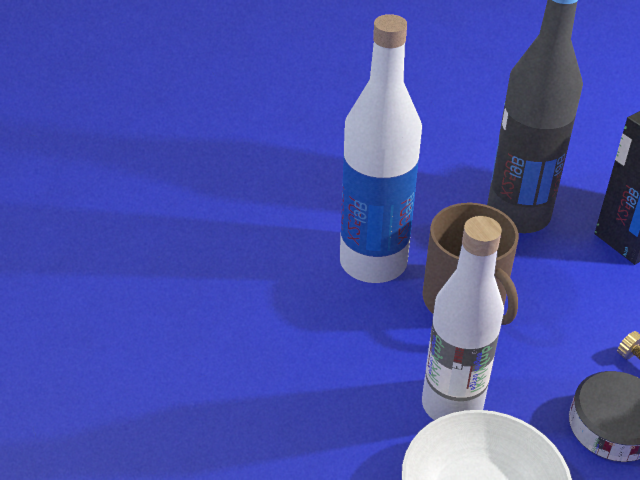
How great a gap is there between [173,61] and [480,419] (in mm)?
716

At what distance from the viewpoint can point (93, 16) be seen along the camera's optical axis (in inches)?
57.59

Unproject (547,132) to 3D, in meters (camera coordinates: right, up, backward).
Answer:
(0.238, 0.113, -1.037)

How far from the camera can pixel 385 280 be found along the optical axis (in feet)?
3.537

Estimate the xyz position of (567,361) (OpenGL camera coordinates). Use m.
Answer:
(0.251, -0.123, -1.003)

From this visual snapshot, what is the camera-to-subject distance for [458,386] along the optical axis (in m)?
0.900

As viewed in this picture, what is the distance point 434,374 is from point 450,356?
0.130ft

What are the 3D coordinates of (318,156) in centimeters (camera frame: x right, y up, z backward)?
(-0.2, 10.4, -123.4)

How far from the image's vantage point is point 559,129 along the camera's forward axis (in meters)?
1.038

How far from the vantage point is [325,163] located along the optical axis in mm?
1224

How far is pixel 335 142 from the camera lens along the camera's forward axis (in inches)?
49.40

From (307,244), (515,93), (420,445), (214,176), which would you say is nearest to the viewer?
(420,445)

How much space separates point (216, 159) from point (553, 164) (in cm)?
41.2

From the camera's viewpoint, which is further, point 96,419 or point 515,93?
point 515,93

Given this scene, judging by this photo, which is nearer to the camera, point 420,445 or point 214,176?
point 420,445

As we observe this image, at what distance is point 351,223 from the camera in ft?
3.392

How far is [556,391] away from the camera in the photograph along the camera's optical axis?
3.199 ft

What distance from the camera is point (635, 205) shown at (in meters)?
1.064

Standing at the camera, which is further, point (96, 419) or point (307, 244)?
point (307, 244)

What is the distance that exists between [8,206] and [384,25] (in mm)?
523

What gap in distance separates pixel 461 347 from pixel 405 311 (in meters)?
0.189

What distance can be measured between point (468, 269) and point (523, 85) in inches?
11.10

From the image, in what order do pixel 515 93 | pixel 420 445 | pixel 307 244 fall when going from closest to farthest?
pixel 420 445 < pixel 515 93 < pixel 307 244
